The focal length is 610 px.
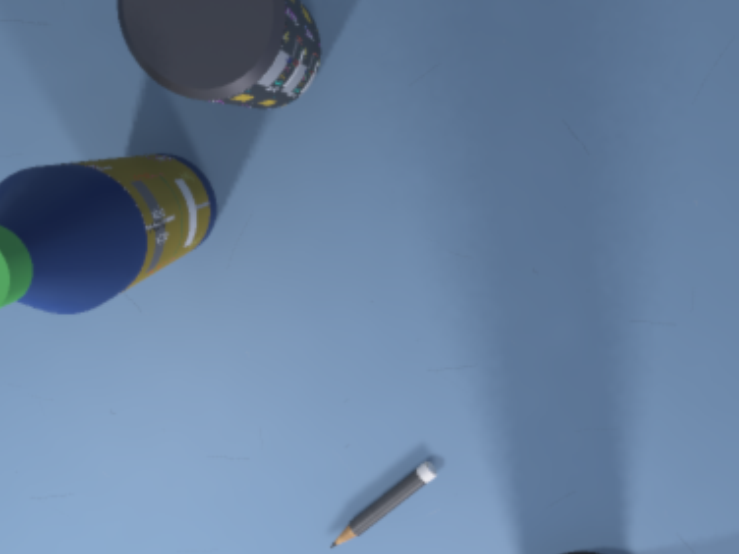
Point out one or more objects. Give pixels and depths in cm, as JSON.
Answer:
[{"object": "bottle", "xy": [71, 234], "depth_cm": 23.3}, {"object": "can", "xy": [217, 22], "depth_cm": 23.8}, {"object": "marker", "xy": [388, 501], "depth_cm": 41.0}]

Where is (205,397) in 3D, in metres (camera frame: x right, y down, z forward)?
(-0.110, 0.081, 0.410)

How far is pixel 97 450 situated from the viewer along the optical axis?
0.422 meters

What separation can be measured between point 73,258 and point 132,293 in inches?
6.55

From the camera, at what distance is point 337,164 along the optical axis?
1.212 feet

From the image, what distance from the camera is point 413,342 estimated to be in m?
0.394

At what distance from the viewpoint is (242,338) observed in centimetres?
39.8

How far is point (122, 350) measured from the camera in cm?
40.4

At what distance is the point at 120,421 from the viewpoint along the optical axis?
0.416 metres

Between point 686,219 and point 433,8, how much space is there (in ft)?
0.644

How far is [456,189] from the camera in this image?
0.370m

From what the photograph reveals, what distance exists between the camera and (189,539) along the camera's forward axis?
0.436 m

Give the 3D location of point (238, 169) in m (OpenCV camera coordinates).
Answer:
(-0.079, -0.065, 0.373)
